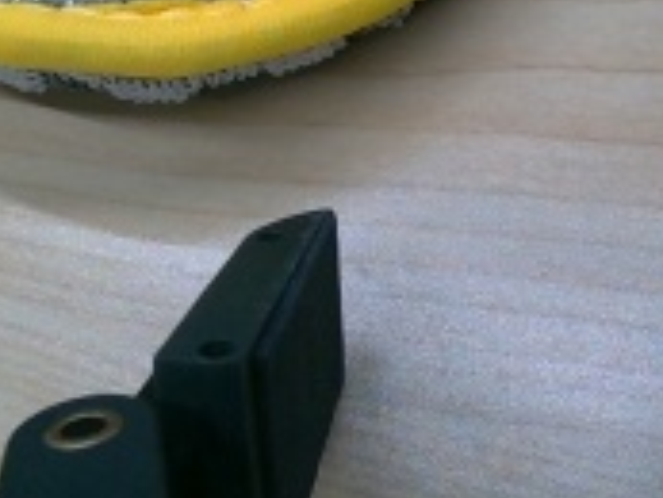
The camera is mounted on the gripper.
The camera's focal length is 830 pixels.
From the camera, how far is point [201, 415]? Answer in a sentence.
Looking through the camera, point [201, 415] is about 7.0 centimeters away.

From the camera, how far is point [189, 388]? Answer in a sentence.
Looking through the camera, point [189, 388] is about 7.0 centimeters away.

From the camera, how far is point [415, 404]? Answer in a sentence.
Looking through the camera, point [415, 404] is about 10.7 centimeters away.

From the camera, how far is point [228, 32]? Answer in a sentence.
Looking through the camera, point [228, 32] is about 11.3 centimeters away.

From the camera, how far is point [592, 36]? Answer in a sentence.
Looking through the camera, point [592, 36] is about 13.2 centimeters away.

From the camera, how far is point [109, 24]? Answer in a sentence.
Looking through the camera, point [109, 24] is about 11.4 centimeters away.

